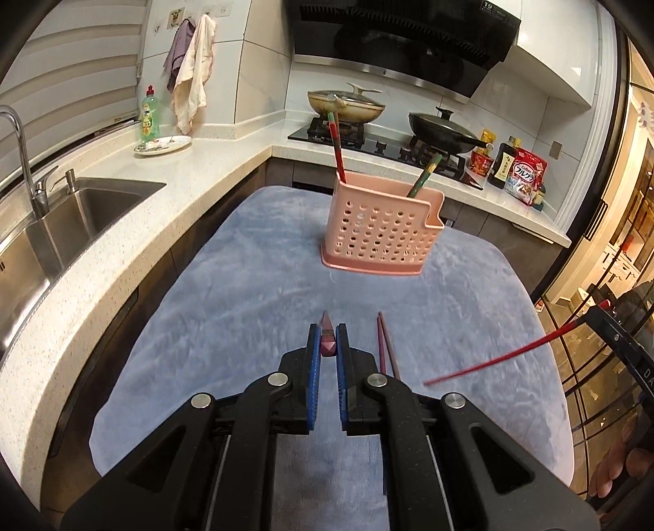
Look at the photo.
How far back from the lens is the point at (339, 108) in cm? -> 78.0cm.
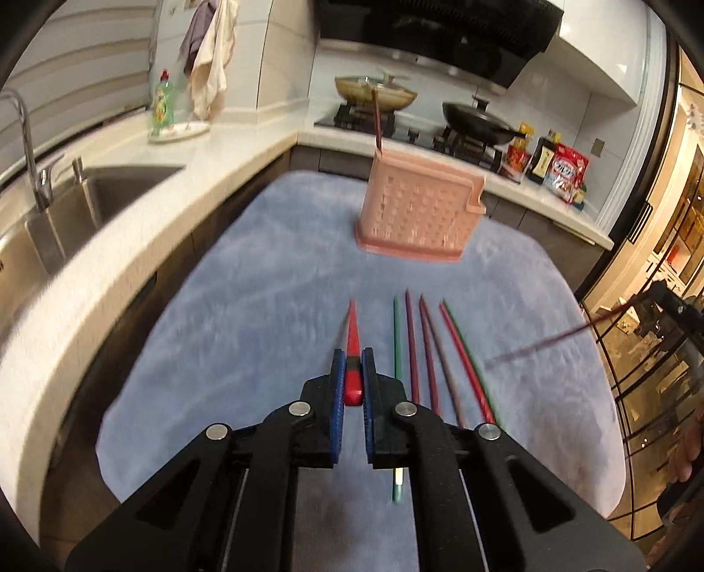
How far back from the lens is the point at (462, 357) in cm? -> 29.7cm.
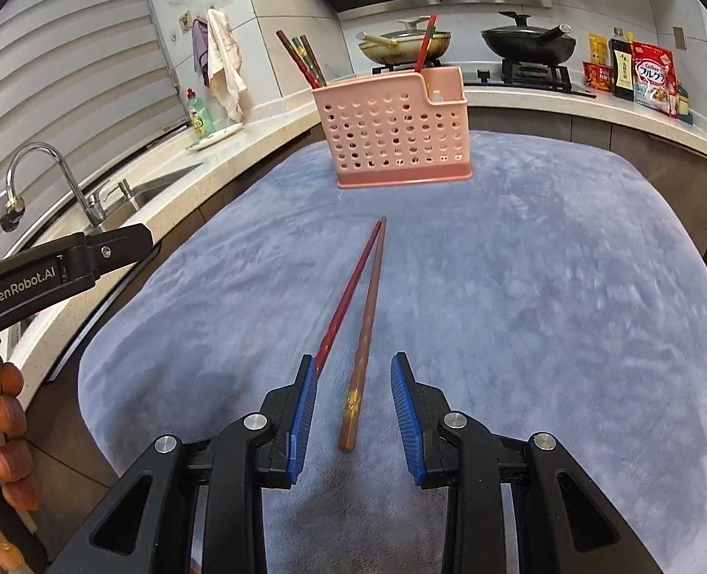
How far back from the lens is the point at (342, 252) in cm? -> 29.2cm.
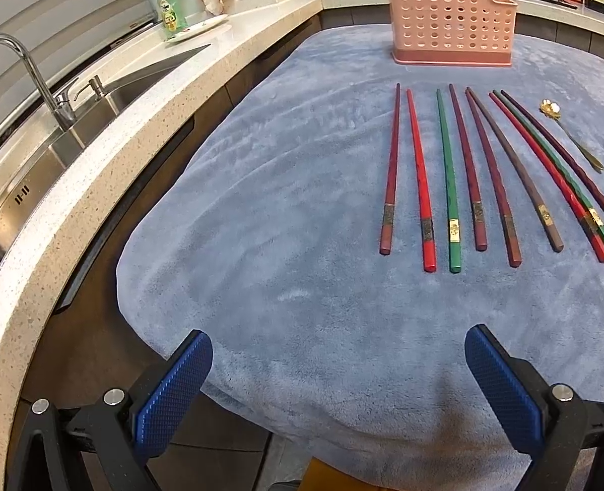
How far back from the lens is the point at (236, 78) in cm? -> 45.5cm.
